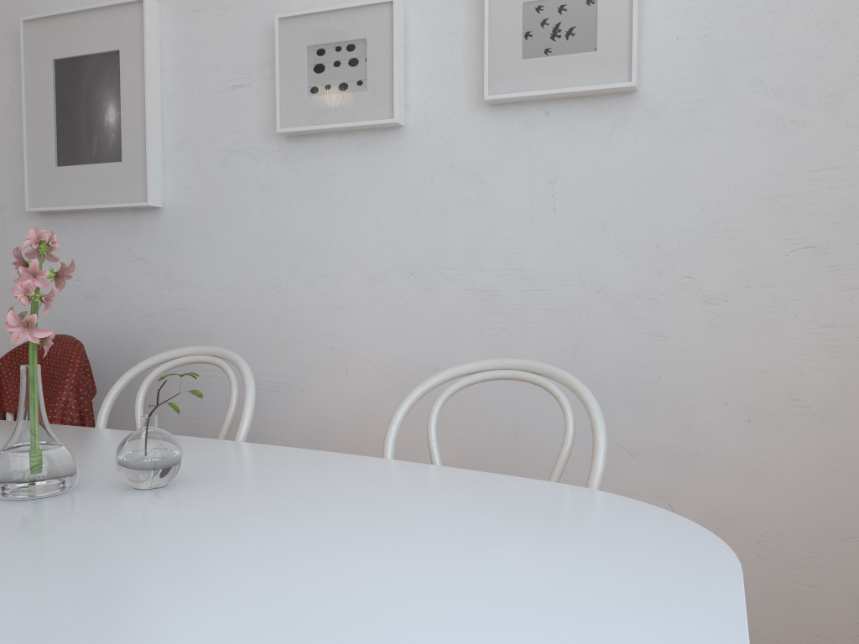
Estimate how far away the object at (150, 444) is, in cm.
101.2
